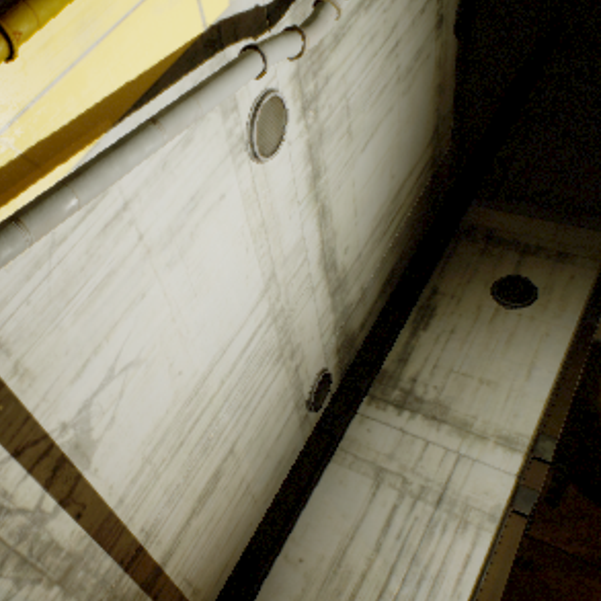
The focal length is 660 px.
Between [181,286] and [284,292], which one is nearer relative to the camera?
[181,286]

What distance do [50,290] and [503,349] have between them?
1006 centimetres

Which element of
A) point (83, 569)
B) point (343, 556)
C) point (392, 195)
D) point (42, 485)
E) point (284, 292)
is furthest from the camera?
point (392, 195)

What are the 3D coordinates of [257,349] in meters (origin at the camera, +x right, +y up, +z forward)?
(-0.65, -0.70, 9.20)

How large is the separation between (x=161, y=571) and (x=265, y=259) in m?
4.38

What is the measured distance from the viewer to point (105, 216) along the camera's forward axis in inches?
220

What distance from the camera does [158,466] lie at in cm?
767

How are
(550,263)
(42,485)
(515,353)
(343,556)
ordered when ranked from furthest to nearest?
(550,263)
(515,353)
(343,556)
(42,485)

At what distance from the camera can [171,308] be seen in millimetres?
6943

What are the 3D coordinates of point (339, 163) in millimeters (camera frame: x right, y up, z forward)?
(489, 1992, 9856)

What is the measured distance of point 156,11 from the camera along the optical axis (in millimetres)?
5462

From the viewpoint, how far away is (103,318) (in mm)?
5953

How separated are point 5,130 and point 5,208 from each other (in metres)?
0.56

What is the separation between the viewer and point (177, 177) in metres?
6.38

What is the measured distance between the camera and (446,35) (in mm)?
12445

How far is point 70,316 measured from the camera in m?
5.53

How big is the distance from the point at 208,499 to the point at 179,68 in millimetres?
5922

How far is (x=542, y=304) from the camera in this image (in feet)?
45.7

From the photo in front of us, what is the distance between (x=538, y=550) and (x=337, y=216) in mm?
6739

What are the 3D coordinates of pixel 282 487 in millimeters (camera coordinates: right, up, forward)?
(-396, -3331, 11734)

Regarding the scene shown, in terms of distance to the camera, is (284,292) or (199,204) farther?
(284,292)

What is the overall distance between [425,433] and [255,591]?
413 centimetres
